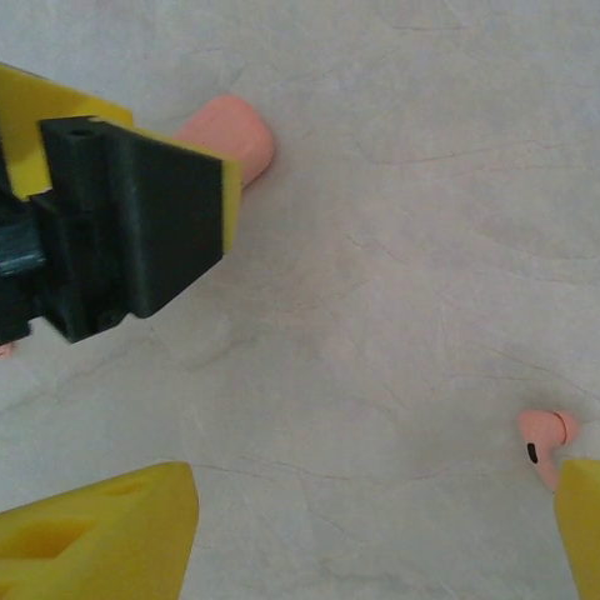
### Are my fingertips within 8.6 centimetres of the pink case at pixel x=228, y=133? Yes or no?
no

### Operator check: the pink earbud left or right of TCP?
My answer: right.

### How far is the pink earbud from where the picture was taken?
It's roughly 18.2 centimetres from the lens.

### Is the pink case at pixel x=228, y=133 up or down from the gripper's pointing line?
Shift up.

